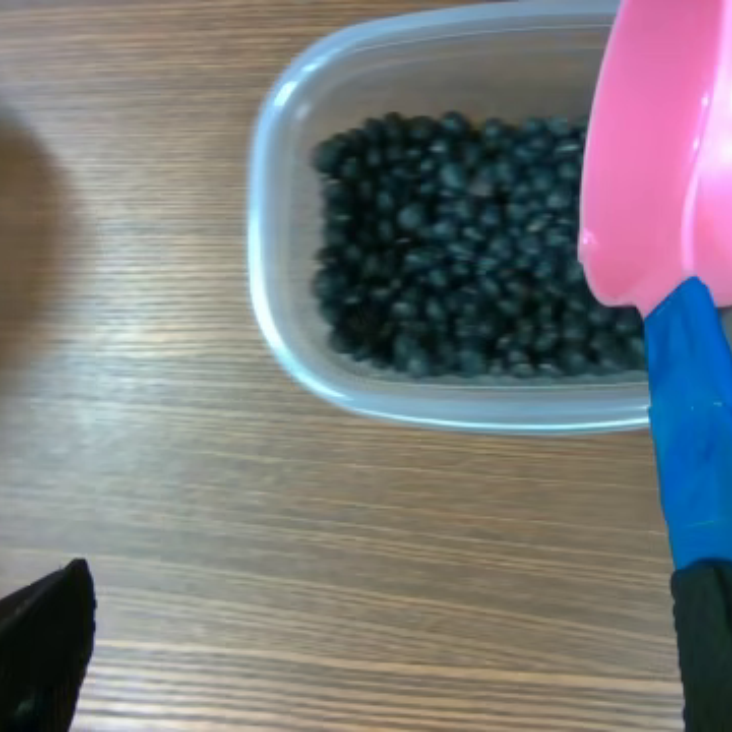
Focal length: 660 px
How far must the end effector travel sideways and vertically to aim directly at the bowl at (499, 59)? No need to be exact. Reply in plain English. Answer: To center the bowl on the tool axis, the gripper moves 0.03 m right and 0.07 m up.
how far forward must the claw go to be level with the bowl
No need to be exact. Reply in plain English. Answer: In the pointing direction, the distance still to close between the jaws and the bowl is 0.15 m.
